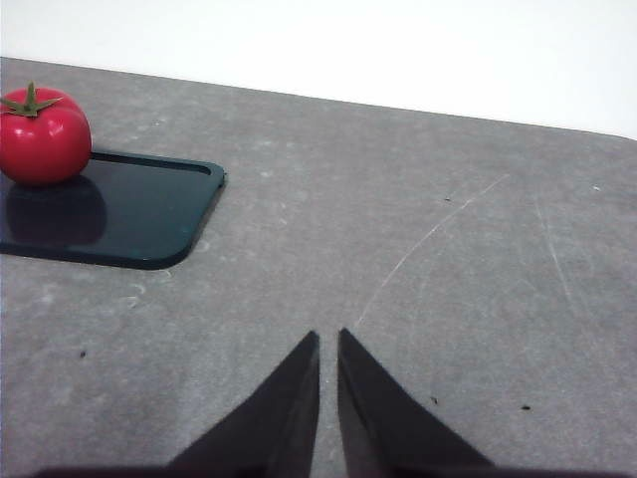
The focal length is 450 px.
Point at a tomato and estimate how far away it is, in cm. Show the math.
Location: (43, 134)
Opposite edges: (46, 88), (46, 183)
Apparent size = 183 - 88 = 95 px
Physical size ~ 8.0 cm
Distance = focal length * physical size / apparent size = 450 * 8.0 / 95 = 37.9 cm
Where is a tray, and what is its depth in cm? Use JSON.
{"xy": [130, 214], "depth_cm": 36.0}
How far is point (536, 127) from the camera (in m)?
0.714
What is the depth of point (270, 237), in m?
0.368
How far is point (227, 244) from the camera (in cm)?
35.2
